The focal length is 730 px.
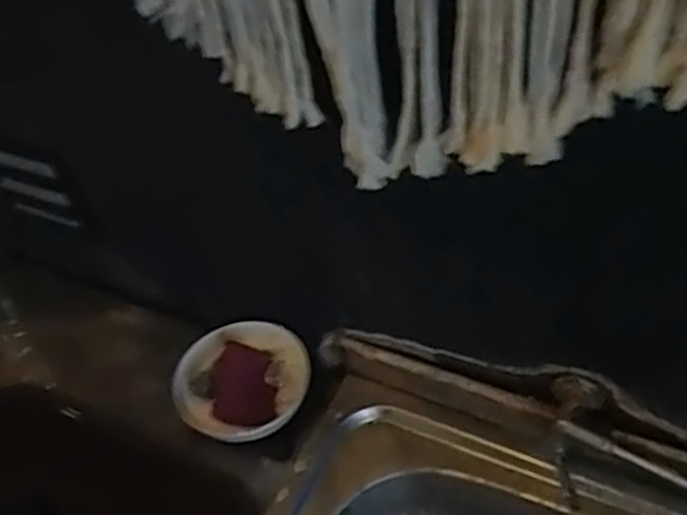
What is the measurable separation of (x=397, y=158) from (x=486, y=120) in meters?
0.080

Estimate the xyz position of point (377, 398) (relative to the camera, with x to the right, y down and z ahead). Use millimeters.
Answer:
(39, 161, 837)

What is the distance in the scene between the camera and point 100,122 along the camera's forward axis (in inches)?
34.06

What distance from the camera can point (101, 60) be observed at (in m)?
0.748

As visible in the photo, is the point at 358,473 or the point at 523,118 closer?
the point at 523,118

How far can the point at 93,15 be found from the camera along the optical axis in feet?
2.198

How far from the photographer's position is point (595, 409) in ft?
2.250

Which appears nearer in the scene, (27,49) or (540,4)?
(540,4)

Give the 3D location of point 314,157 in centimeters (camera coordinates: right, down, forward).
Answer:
(-3.9, -13.5, 99.3)

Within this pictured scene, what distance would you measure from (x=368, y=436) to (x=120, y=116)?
46.0cm

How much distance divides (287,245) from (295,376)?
0.296 meters

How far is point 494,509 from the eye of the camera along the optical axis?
0.821 meters

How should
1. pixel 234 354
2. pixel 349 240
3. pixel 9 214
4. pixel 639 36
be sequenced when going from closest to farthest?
pixel 639 36 → pixel 234 354 → pixel 9 214 → pixel 349 240

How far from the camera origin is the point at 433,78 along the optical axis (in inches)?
17.88

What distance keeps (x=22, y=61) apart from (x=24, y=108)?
0.283ft

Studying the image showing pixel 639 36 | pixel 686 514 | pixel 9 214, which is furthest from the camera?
pixel 9 214

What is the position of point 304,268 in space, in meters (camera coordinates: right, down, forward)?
(-0.060, 0.018, 1.148)

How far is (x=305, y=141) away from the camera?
964 mm

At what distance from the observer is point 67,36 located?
69.8 cm

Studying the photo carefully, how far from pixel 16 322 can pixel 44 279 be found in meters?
0.074

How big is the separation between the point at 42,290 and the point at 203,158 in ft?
1.091

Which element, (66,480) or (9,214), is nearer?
(66,480)

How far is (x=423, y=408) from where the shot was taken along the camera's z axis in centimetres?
82.5
